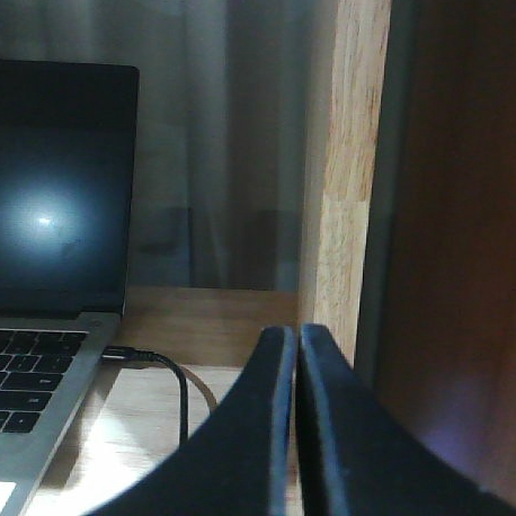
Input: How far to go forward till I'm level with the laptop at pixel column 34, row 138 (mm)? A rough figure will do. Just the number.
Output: 380
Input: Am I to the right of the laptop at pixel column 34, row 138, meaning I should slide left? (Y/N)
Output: Y
